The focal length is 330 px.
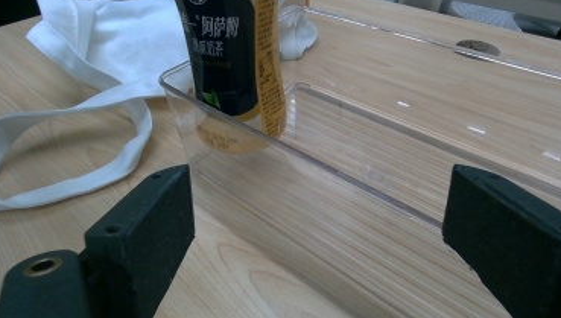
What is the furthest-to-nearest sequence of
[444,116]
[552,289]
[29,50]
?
[29,50] > [444,116] > [552,289]

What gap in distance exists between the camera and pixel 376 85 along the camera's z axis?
1.106 feet

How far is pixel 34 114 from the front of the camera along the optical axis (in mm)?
261

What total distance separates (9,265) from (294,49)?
31.6cm

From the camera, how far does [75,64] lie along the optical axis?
29.4cm

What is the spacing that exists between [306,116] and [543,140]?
201mm

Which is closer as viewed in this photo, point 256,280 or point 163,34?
point 256,280

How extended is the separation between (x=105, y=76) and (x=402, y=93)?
277mm

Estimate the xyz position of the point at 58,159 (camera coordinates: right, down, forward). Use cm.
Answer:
(-18.1, 0.0, 27.2)

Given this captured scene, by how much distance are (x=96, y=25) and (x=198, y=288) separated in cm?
32.0

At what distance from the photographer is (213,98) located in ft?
0.640

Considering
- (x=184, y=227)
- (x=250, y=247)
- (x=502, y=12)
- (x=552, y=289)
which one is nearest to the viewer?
(x=552, y=289)

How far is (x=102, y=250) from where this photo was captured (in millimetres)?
64

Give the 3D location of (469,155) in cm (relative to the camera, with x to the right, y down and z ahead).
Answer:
(15.1, -0.2, 26.0)

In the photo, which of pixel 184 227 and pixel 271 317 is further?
pixel 271 317

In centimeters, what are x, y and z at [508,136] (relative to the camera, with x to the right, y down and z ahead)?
(19.5, -1.9, 27.5)

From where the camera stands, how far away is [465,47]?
0.393 metres

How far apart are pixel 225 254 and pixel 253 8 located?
14.1 cm

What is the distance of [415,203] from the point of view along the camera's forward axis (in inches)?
8.94

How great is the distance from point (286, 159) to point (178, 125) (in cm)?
8.4

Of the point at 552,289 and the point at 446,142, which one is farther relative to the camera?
the point at 446,142

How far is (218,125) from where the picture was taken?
189mm

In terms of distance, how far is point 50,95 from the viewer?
0.344 metres
